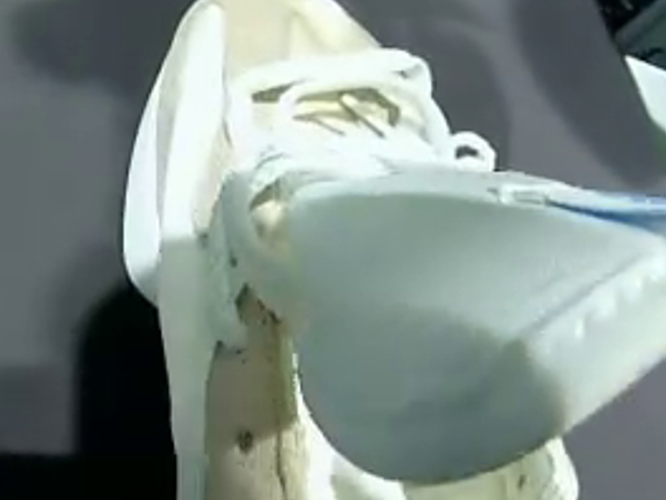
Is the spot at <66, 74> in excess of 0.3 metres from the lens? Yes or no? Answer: no
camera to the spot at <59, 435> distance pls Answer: 0.155 metres
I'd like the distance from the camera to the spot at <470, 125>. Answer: 0.262 metres
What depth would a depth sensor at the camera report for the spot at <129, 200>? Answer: 0.183 metres
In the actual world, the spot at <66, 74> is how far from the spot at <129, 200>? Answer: 0.065 metres
